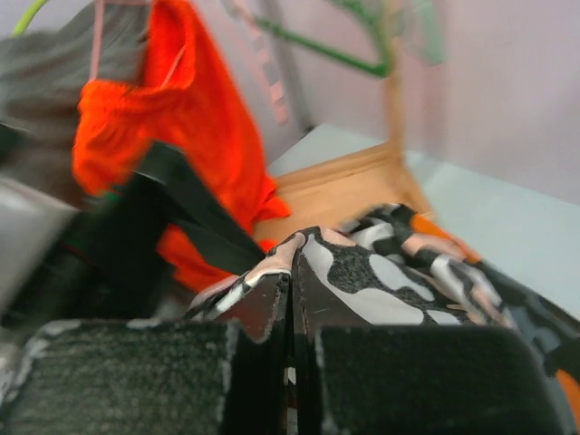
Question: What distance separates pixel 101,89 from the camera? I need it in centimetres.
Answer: 38.4 centimetres

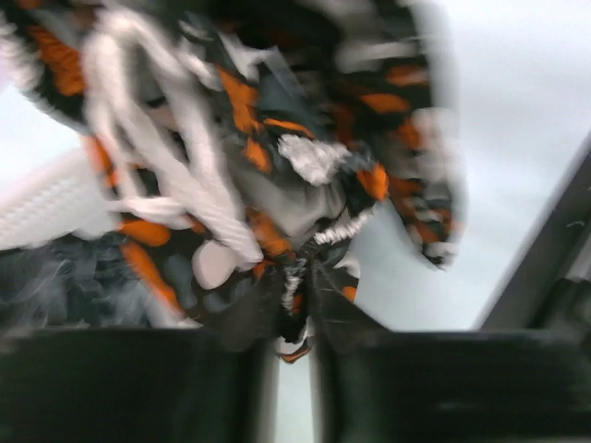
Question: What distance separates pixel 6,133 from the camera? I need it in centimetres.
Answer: 50.5 centimetres

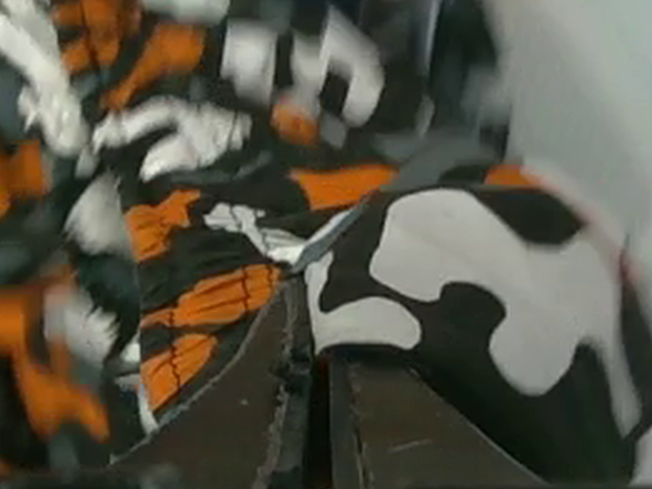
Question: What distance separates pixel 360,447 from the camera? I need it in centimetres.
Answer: 8.5 centimetres

